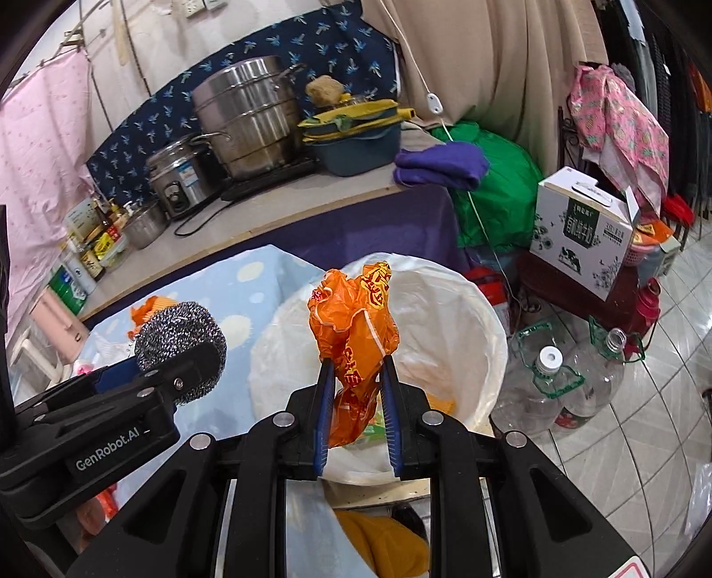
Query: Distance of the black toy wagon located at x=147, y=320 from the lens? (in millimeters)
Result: No black toy wagon in view
Query: Can you see a crumpled orange plastic bag?
Result: Yes
